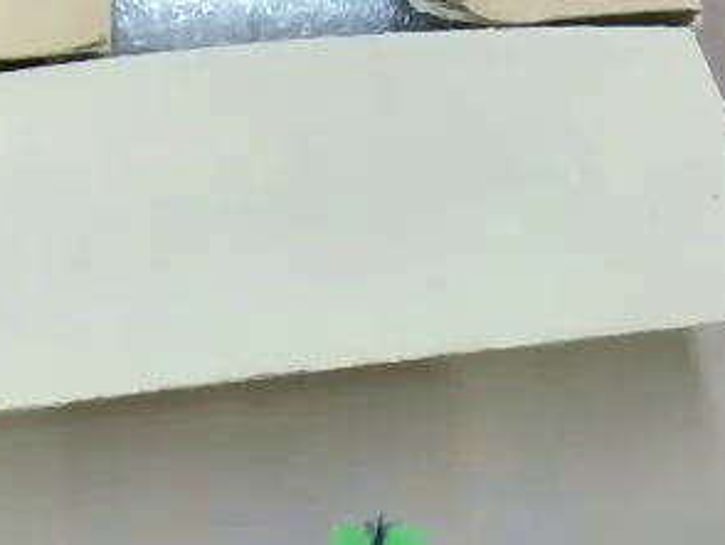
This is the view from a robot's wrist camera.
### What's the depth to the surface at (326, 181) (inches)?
11.3

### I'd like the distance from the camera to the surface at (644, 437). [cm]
37.4

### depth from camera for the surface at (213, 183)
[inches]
11.1

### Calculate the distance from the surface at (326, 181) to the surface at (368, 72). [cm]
4.9

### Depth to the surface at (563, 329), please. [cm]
27.2

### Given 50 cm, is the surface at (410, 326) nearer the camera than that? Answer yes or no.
Yes.

